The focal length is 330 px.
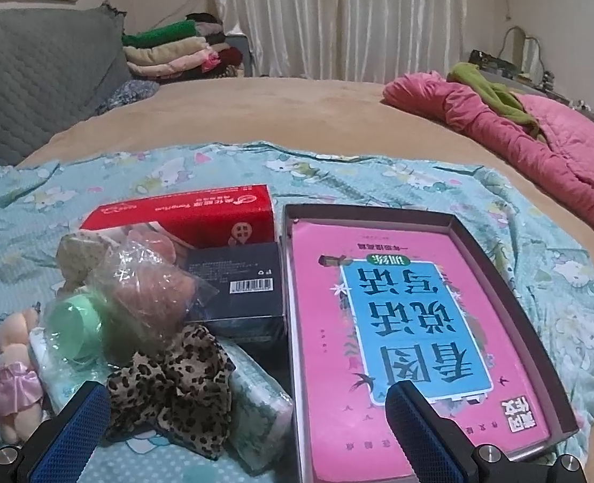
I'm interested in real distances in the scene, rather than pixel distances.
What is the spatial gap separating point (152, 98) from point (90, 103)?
0.272 metres

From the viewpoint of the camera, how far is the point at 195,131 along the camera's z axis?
73.9 cm

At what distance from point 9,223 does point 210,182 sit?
0.361 m

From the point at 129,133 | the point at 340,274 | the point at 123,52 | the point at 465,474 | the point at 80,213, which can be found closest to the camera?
the point at 465,474

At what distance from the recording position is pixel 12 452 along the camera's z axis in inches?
1.79

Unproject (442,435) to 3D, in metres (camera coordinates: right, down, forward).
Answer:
(0.043, 0.051, 0.074)

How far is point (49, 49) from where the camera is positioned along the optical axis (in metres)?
0.821

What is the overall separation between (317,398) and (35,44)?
4.396ft

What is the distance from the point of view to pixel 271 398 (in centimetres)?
16.3

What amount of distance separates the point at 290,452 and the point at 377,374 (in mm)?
88

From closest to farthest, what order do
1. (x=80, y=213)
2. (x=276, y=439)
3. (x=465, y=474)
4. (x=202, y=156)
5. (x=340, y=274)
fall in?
1. (x=465, y=474)
2. (x=276, y=439)
3. (x=340, y=274)
4. (x=80, y=213)
5. (x=202, y=156)

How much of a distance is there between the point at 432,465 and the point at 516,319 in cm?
25.8

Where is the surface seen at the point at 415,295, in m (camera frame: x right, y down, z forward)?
(0.116, 0.049, 0.303)

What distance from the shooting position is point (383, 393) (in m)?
0.214

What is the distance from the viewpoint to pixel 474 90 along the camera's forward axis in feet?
2.913

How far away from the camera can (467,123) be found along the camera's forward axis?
0.868 metres

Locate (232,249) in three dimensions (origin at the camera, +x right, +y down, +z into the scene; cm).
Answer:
(-4.9, 0.6, 24.9)

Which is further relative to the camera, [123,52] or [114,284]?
[123,52]

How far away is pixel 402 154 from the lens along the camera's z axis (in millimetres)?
665

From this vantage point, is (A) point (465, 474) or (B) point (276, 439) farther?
(B) point (276, 439)

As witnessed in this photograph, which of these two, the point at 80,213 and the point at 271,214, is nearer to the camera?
the point at 271,214

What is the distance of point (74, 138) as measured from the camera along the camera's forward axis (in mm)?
763

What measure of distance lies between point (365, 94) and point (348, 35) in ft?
5.239
